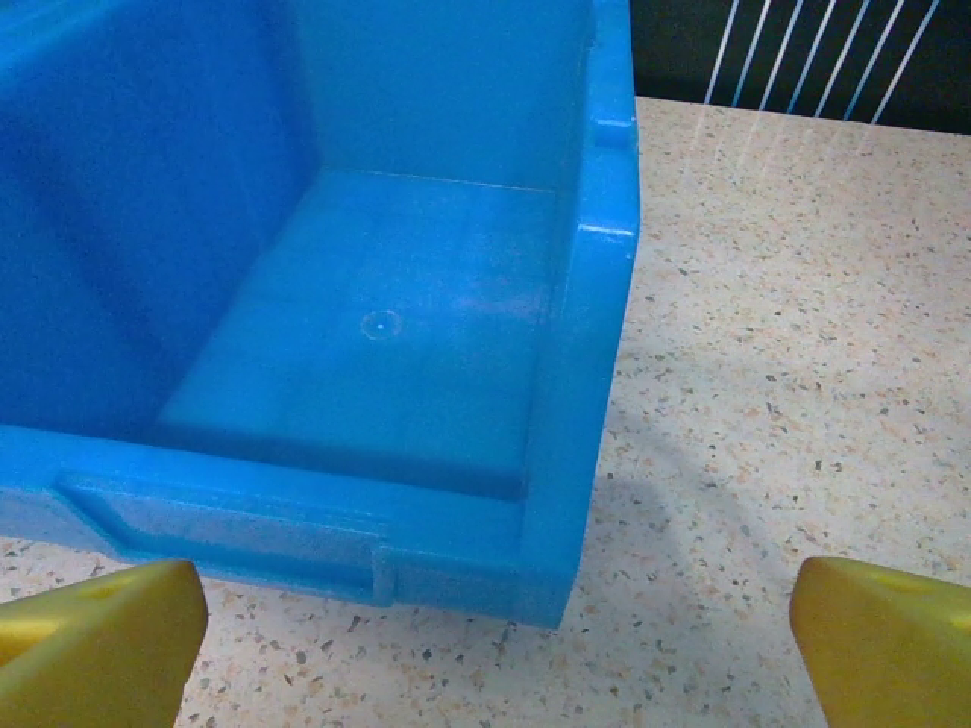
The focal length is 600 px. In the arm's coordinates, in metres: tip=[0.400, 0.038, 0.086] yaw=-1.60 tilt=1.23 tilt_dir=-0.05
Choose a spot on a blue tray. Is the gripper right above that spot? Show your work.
Blue tray: at (319, 238)
Spot straight below the gripper: (481, 718)
Offset right in the picture ≈ -0.075 m
Offset up in the picture ≈ 0.192 m
Picture right, in the arm's axes = (cos(yaw), sin(yaw)) = (cos(-1.60), sin(-1.60)) = (-0.029, -1.000)
Picture up, in the arm's axes = (-sin(yaw), cos(yaw)) = (1.000, -0.029)
Move = offset right × picture right + offset up × picture up = -0.075 × (-0.029, -1.000) + 0.192 × (1.000, -0.029) = (0.194, 0.069) m
Target = tip + move = (0.400, 0.038) + (0.194, 0.069) = (0.594, 0.107) m
Distance to move = √(0.194² + 0.069²) = 0.206 m
Lined up (within 0.02 m)? 0.206 ≥ 0.02, so no
